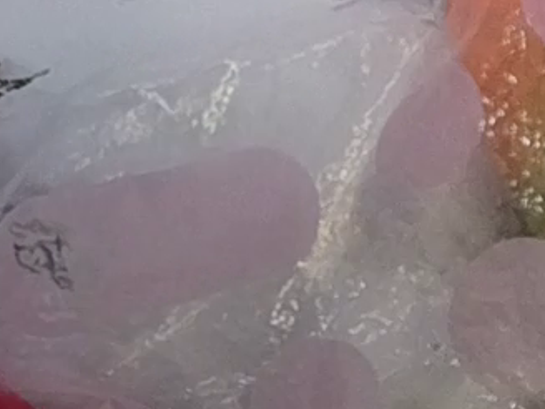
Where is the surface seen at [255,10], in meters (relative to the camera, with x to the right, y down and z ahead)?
(-0.003, -0.050, 0.144)

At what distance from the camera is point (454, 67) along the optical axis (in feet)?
0.439

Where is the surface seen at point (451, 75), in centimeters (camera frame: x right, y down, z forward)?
(4.4, -3.1, 13.3)

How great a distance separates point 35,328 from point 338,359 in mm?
72

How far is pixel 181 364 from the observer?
0.405ft

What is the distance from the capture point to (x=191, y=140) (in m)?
0.137

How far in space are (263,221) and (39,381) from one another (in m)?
0.065

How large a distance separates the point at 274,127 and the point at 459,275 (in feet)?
0.181

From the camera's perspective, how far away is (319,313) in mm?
125

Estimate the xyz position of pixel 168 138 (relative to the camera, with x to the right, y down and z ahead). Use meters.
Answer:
(-0.025, -0.016, 0.138)

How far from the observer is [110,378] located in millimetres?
123

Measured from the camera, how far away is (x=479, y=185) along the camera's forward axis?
0.400ft

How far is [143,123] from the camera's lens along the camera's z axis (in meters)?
0.139

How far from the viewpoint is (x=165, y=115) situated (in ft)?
0.456

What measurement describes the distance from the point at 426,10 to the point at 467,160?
0.045 metres

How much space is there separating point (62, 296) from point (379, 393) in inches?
3.02

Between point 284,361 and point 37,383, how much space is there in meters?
0.059

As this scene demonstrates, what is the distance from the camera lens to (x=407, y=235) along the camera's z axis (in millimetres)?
126
